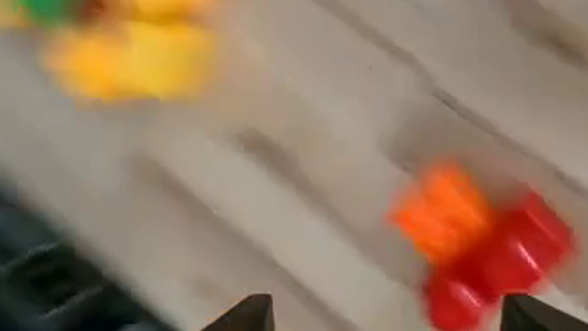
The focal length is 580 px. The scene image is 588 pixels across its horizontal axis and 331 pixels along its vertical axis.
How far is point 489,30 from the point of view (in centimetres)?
21.9

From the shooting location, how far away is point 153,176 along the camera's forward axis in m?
0.327

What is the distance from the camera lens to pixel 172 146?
0.312 m

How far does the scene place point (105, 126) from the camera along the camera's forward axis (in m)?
0.330

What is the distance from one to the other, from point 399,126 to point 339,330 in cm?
11.9

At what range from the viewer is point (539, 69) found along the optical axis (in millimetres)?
214

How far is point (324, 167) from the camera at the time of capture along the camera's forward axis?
0.273m

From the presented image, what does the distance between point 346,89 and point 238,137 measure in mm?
65

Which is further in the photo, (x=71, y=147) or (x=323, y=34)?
(x=71, y=147)

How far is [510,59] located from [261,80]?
0.112 meters

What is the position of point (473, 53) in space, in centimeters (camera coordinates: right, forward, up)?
(7.0, 22.4, 4.3)

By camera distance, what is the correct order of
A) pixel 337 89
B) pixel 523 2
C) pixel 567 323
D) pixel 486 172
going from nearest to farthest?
pixel 567 323 < pixel 523 2 < pixel 486 172 < pixel 337 89

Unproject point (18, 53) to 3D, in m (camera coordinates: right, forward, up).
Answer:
(-0.155, 0.344, 0.062)

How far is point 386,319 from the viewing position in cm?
28.4

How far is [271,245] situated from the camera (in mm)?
303

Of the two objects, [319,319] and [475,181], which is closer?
[475,181]

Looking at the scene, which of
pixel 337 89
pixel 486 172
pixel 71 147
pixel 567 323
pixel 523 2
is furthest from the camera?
pixel 71 147

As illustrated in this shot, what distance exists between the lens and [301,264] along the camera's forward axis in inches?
11.73

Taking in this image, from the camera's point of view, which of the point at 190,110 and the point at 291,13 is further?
the point at 190,110

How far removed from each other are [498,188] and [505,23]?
0.217ft

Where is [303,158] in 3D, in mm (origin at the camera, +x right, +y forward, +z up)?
(5, 276, 3)

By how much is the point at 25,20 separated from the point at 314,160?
0.167 metres

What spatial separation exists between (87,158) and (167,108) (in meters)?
0.072
